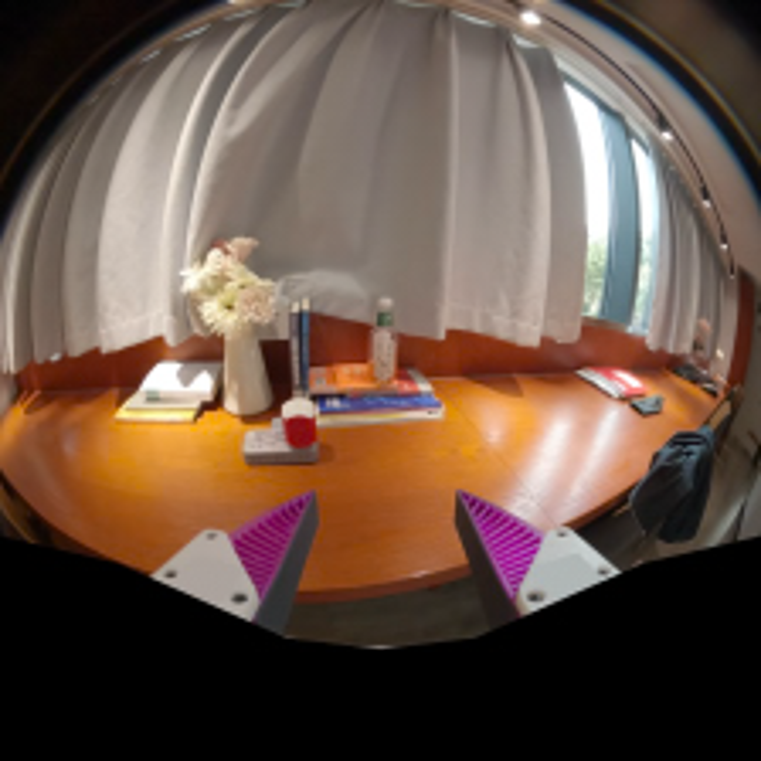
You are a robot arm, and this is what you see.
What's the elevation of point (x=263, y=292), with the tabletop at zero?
281 millimetres

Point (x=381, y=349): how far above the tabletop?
144 millimetres

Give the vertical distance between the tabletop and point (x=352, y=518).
0 millimetres

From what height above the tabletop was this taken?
359 millimetres

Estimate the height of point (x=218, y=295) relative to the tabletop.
284 millimetres

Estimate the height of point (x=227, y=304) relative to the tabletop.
265 millimetres

